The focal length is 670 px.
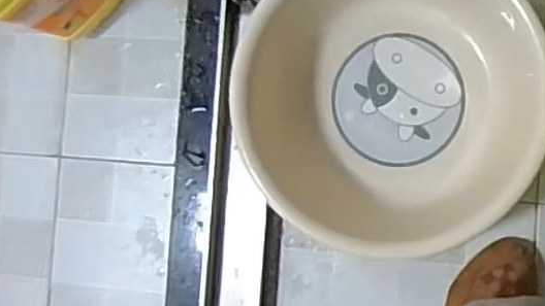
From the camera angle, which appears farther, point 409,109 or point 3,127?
point 3,127

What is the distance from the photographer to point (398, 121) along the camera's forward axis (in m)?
0.76

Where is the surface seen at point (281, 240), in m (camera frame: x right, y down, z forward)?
(0.012, 0.102, 0.800)

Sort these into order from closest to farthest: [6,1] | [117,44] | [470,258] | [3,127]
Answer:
[6,1] < [470,258] < [117,44] < [3,127]

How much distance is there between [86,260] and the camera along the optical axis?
0.86 m

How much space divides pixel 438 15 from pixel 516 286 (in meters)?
0.30

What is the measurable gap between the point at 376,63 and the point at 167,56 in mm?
251

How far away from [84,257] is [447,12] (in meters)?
0.52

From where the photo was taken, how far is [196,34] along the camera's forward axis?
80.1 centimetres

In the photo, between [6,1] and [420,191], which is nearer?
[6,1]

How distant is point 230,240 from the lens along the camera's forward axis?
783mm

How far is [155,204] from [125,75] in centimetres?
15.9

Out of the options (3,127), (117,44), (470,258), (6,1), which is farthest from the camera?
(3,127)

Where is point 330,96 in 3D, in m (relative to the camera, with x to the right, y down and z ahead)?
(0.069, -0.067, 0.777)

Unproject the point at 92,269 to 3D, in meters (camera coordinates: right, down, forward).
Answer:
(-0.214, 0.138, 0.853)

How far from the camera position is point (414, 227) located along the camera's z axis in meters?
0.76

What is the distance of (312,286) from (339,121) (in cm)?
19.6

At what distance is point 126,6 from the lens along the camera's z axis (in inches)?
32.08

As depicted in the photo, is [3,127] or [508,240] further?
[3,127]

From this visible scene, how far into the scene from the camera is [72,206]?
33.70 inches

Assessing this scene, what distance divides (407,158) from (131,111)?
335 millimetres

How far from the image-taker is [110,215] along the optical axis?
2.741 ft

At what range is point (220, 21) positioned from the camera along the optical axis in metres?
0.78
